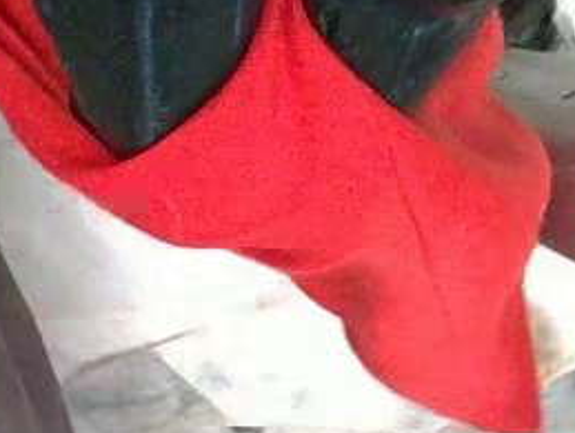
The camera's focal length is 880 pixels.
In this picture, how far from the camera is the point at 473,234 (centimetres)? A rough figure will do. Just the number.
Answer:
10
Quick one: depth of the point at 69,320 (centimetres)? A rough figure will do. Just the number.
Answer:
88
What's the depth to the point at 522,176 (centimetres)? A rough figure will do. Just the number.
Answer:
11
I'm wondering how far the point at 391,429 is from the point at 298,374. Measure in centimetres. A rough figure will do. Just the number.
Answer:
17
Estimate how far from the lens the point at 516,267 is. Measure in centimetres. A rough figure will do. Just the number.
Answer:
12
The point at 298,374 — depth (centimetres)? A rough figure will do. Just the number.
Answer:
101
